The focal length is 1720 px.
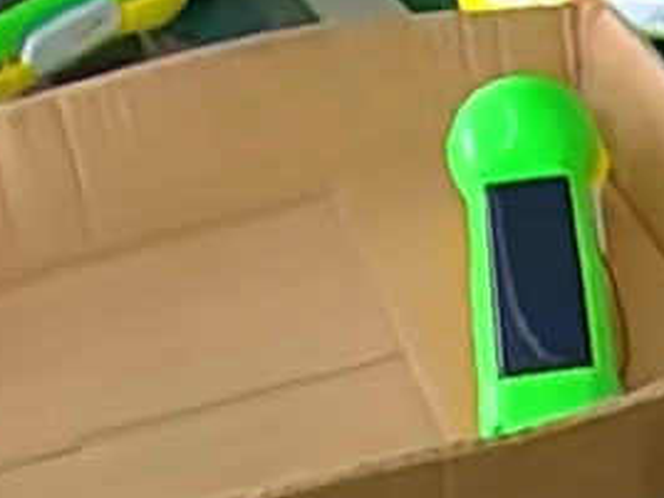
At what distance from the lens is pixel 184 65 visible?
62.0 cm

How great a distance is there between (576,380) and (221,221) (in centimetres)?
19.5

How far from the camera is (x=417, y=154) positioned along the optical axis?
66.0 cm

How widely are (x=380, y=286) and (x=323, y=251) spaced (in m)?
0.027

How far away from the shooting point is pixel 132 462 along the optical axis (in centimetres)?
56.0

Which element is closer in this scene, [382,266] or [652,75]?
[652,75]

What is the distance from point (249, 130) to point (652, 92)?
0.487 feet

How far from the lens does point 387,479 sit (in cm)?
44.8

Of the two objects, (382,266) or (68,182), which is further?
(382,266)

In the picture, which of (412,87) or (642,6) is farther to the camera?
(642,6)

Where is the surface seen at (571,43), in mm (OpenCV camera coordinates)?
(91, -78, 647)

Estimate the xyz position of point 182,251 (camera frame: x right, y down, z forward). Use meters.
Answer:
(-0.055, 0.001, 0.646)

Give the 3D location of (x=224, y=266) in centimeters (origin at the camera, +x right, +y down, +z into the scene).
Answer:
(-4.0, 0.6, 65.7)

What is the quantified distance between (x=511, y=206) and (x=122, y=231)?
0.144 meters

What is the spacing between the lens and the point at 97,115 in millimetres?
614

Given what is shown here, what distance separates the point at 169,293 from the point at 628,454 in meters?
0.232

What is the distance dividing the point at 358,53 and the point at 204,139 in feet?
0.212

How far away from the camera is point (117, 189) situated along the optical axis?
0.621 m

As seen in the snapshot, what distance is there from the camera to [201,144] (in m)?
0.633

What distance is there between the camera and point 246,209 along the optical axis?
25.57 inches

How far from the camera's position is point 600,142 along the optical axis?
23.22 inches
